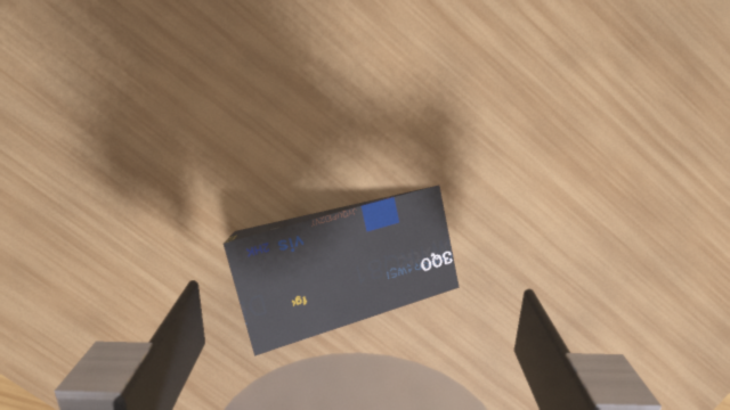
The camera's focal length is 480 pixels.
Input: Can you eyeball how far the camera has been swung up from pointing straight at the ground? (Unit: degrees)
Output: ~10 degrees
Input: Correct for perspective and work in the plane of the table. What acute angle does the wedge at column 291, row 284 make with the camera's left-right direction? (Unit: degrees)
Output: ~12 degrees
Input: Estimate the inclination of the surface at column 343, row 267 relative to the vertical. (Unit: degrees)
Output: ~76 degrees
